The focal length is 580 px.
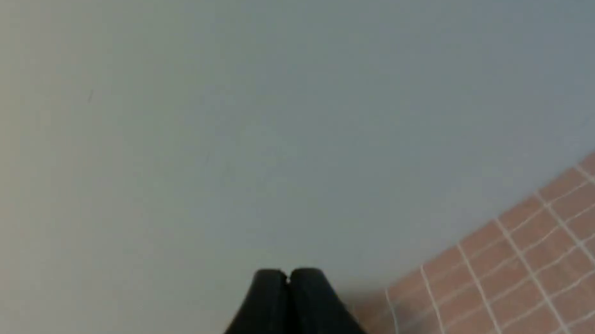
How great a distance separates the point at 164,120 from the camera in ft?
1.931

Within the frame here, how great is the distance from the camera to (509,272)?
602mm

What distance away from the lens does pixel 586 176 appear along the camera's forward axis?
63.6 cm

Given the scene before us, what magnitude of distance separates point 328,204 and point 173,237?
6.97 inches

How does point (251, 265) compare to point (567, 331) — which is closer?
point (567, 331)

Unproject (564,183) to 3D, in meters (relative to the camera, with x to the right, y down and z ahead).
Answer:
(0.288, 0.017, 0.648)

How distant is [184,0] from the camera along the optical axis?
53.5 cm

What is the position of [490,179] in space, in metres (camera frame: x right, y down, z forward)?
(0.207, 0.014, 0.640)

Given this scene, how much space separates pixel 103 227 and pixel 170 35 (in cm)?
23.0

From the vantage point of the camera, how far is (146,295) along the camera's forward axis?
0.674 meters

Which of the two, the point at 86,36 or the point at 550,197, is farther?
the point at 550,197

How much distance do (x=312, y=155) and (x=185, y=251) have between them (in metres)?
0.182

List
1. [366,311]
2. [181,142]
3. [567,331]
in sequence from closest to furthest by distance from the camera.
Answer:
[567,331] < [181,142] < [366,311]

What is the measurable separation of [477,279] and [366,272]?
0.122 meters

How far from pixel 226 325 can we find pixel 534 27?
468 mm

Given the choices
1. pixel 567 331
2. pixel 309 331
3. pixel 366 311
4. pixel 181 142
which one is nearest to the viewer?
pixel 309 331

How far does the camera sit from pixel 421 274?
28.30 inches

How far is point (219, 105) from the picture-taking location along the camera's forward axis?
588mm

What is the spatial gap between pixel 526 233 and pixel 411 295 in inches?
5.97

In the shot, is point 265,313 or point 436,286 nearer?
point 265,313

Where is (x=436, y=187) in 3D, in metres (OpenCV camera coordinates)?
(0.151, 0.022, 0.641)

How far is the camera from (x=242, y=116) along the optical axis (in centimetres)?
59.5

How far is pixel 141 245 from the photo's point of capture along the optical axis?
647 millimetres
